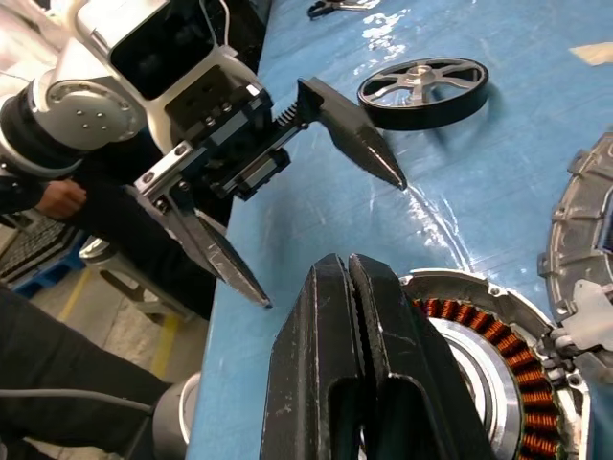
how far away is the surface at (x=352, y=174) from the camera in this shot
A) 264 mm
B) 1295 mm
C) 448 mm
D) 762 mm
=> A
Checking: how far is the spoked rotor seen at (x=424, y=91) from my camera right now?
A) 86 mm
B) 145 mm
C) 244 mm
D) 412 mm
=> C
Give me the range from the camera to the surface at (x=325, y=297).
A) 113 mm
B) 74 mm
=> B
